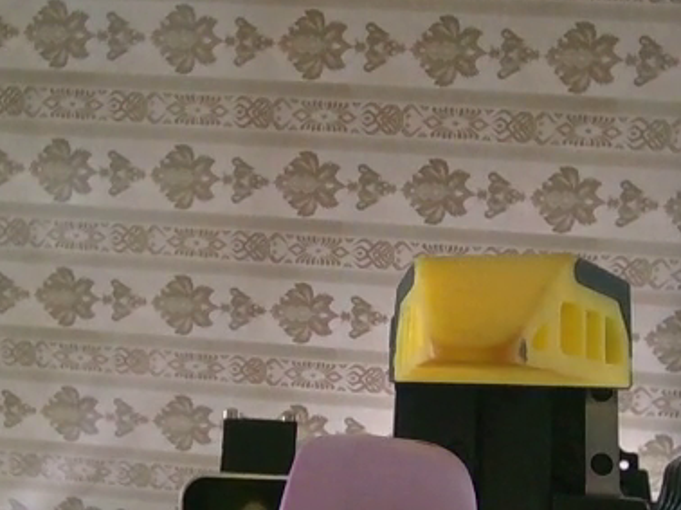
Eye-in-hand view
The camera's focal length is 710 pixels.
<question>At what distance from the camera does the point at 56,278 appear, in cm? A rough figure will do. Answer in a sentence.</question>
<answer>From the lens, the point at 56,278 is about 80 cm away.</answer>
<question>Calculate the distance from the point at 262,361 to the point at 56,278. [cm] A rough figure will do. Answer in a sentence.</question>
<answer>As the crow flies, the point at 262,361 to the point at 56,278 is 25 cm.</answer>
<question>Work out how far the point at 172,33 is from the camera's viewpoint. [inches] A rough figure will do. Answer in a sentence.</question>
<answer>The point at 172,33 sits 29 in from the camera.</answer>
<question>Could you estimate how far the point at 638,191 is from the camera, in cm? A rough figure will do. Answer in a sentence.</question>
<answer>The estimated depth of the point at 638,191 from the camera is 72 cm.</answer>
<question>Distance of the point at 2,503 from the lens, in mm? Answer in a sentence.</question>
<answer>Measured from the camera, the point at 2,503 is 859 mm away.</answer>
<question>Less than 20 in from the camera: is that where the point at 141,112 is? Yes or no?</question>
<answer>no</answer>
